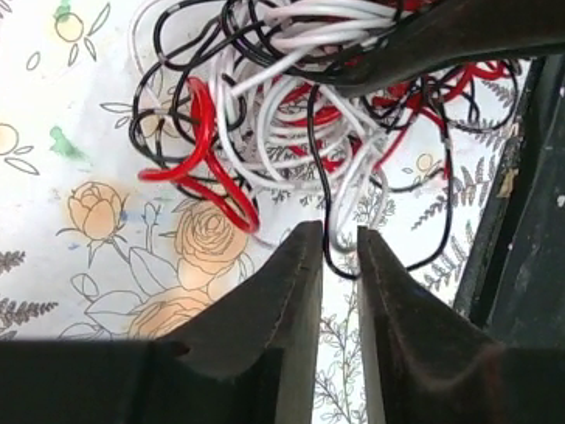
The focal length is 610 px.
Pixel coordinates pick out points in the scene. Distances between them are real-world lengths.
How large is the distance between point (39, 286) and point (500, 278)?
19.5cm

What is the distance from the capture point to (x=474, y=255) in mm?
268

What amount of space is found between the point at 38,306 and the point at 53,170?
0.044 m

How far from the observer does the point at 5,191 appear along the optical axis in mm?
193

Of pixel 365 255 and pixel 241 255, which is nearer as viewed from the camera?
pixel 365 255

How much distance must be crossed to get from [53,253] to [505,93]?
0.186m

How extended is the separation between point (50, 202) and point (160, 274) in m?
0.043

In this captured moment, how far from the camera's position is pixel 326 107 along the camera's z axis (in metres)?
0.167

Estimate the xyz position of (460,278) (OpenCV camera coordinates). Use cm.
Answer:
(7.9, 2.9, 26.5)

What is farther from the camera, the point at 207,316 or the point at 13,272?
the point at 13,272

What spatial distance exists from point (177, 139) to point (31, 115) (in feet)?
0.146

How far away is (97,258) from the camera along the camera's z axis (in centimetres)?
20.7

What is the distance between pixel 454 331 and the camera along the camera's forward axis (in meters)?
0.082

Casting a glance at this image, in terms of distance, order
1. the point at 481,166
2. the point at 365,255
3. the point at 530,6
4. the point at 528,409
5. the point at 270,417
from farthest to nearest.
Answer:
the point at 481,166, the point at 365,255, the point at 530,6, the point at 270,417, the point at 528,409

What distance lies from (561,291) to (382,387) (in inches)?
10.03

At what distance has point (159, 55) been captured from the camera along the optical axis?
19.8cm

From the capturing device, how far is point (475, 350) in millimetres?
75

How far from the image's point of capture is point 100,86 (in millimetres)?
195

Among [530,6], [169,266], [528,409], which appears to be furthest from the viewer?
[169,266]

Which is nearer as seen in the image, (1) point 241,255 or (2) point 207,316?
(2) point 207,316

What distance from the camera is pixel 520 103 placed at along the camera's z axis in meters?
0.258

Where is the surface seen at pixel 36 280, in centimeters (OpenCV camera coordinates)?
(-7.7, 2.1, 20.2)

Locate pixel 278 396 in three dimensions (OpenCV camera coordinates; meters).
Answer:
(0.000, 0.020, 0.068)
